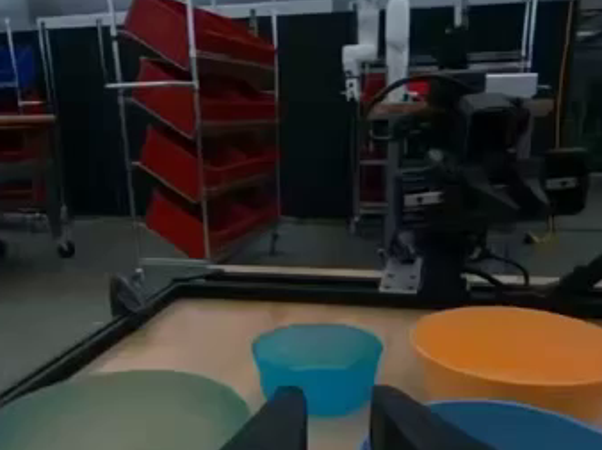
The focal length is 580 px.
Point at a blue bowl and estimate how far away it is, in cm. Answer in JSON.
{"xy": [330, 351], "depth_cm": 57.2}
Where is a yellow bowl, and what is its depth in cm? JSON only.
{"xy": [535, 358], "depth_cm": 53.9}
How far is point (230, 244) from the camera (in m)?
3.428
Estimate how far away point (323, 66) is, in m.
4.086
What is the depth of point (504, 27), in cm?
409.7
